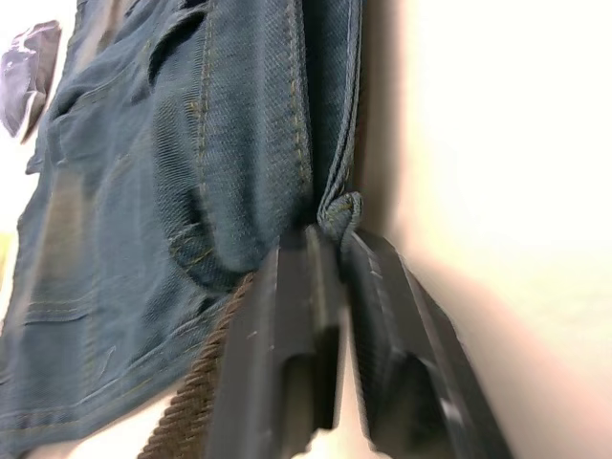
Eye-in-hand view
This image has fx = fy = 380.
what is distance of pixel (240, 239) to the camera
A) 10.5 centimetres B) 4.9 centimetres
A) 10.5 centimetres

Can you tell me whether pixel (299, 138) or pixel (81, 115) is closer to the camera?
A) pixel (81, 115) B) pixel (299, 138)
B) pixel (299, 138)

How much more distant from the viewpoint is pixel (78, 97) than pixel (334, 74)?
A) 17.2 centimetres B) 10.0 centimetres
A) 17.2 centimetres

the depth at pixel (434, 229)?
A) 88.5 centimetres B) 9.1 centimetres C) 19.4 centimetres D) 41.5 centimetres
B) 9.1 centimetres

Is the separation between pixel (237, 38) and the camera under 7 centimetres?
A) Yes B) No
B) No

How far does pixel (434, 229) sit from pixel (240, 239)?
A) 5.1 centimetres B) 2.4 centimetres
A) 5.1 centimetres

